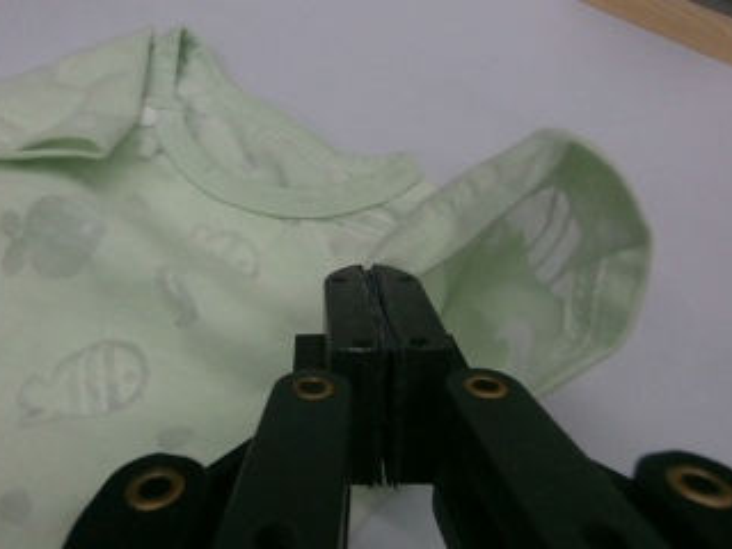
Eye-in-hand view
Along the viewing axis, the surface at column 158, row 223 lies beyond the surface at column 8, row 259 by 1.0 inches.
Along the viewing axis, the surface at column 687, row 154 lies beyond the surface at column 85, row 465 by 4.2 inches.
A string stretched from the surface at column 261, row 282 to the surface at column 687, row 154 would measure 7.3 inches.
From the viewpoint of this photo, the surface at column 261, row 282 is 6.0 inches away.
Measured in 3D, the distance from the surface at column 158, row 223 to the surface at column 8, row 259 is 1.7 inches.
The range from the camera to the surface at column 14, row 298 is 5.1 inches.
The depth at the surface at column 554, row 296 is 6.0 inches.
